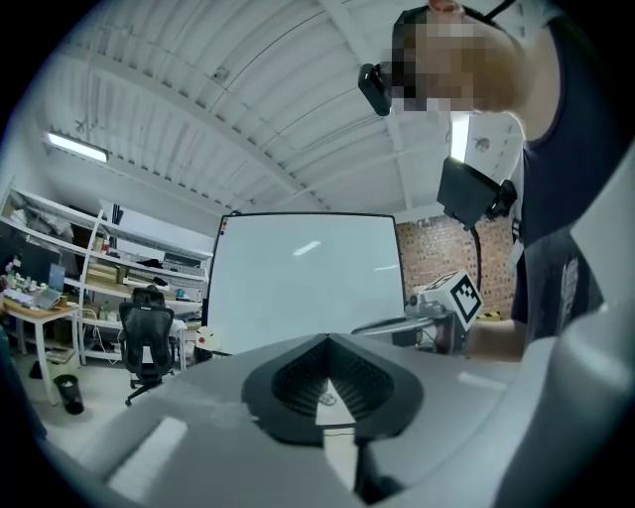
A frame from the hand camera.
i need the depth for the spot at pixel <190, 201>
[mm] 2203mm
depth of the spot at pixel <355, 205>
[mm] 2975mm
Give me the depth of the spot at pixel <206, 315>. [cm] 70cm
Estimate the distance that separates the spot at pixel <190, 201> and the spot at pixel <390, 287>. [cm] 342cm
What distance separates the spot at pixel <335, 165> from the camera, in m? 1.91m
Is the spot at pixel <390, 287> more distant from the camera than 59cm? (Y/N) Y
